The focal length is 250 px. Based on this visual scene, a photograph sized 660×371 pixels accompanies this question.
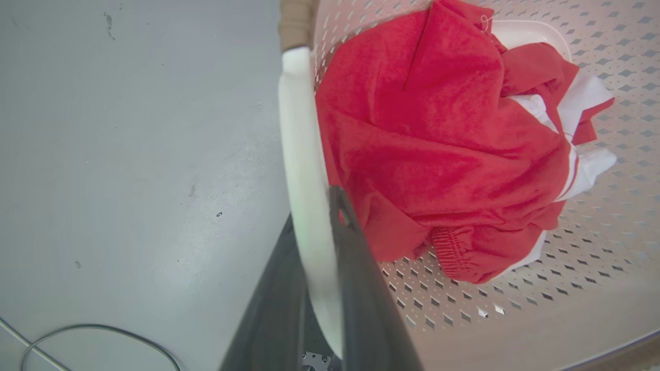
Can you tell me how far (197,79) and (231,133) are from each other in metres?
0.100

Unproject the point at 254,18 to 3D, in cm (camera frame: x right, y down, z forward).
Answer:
(-11.9, -25.8, 40.5)

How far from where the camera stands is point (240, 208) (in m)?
0.415

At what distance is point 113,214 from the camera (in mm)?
435

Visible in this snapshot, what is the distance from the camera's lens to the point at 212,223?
1.343 ft

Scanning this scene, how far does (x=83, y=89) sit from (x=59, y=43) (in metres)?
0.081

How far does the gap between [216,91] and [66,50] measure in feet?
0.817

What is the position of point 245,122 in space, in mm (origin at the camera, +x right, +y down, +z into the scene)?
(-142, -94, 432)

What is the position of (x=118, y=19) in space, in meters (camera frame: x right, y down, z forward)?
(-0.333, -0.253, 0.385)

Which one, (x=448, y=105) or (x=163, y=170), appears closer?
(x=448, y=105)

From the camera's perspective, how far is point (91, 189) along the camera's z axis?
1.402 ft

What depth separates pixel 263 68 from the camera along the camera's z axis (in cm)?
42.0

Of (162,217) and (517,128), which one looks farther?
(162,217)

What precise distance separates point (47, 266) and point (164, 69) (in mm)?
410

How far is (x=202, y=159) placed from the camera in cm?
43.3

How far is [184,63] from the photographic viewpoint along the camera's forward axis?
40.7 cm

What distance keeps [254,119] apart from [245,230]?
0.605ft

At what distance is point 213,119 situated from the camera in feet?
1.399

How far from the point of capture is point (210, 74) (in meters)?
0.414

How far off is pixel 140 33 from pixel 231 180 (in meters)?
0.274
